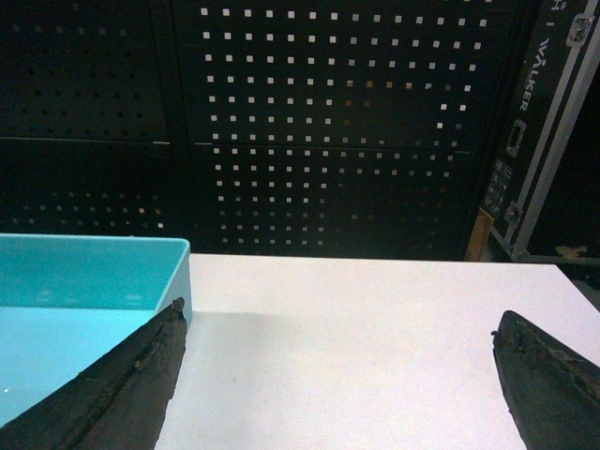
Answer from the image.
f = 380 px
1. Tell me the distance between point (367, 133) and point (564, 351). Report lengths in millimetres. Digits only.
704
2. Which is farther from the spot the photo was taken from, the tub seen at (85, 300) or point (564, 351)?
tub seen at (85, 300)
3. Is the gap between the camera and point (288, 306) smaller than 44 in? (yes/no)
Yes
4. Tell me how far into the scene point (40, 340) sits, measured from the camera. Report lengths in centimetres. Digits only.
39.8
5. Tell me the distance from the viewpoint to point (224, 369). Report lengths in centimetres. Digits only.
37.7
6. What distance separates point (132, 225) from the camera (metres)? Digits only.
0.857
